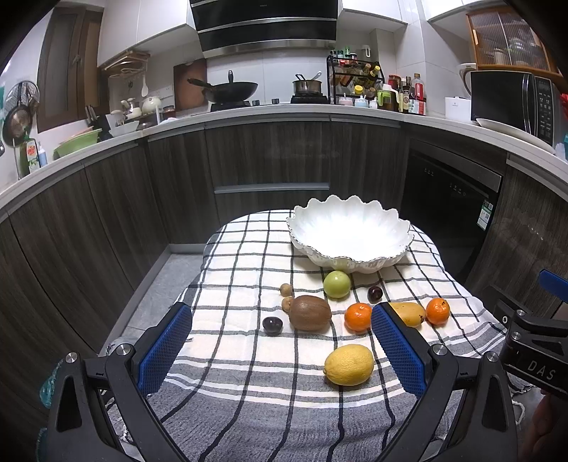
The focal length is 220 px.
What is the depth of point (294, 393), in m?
0.227
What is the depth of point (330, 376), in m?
0.218
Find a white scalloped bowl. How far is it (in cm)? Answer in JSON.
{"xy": [349, 232], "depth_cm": 54.2}
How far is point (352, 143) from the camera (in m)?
0.911
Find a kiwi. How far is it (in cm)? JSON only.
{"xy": [309, 312], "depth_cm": 29.4}
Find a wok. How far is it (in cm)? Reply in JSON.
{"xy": [230, 89], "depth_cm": 92.3}
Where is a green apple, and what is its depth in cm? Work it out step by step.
Pixel: (337, 284)
Opposite edges: (323, 288), (350, 281)
Apparent size = sqrt((350 - 323)^2 + (288 - 281)^2) = 28 px
Physical size ≈ 4.8 cm
Depth = focal length * physical size / apparent size = 220 * 4.8 / 28 = 37.7 cm
